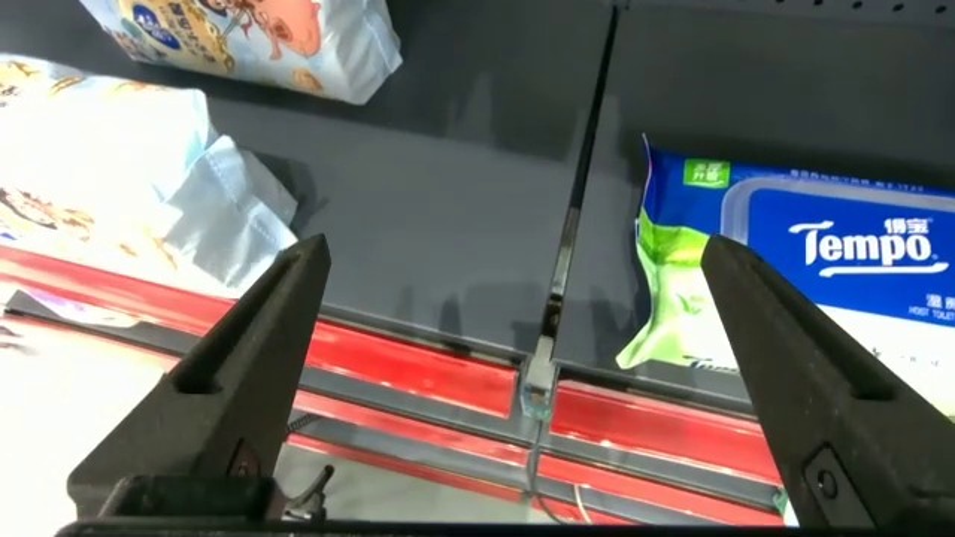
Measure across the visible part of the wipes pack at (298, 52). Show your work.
Real size ≈ 21.5 cm
Edge pixels: (126, 52), (399, 52)
Size in the image = 399 − 126 = 273 px
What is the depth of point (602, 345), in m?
0.267
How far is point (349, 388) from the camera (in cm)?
68.3
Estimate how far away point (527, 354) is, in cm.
26.6
